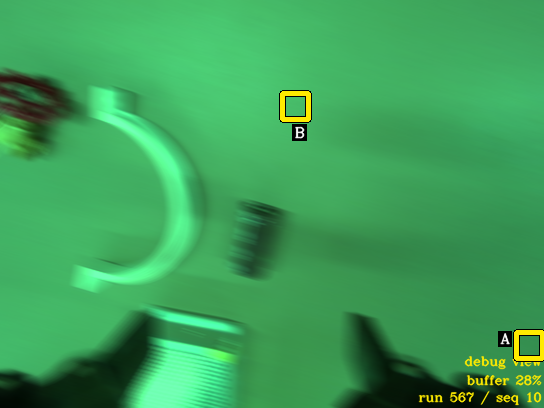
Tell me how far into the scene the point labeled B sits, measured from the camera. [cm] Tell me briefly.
26.7 cm.
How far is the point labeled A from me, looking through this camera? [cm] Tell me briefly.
About 29.8 cm from the camera.
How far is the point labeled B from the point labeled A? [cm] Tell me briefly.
I get 30.0 cm.
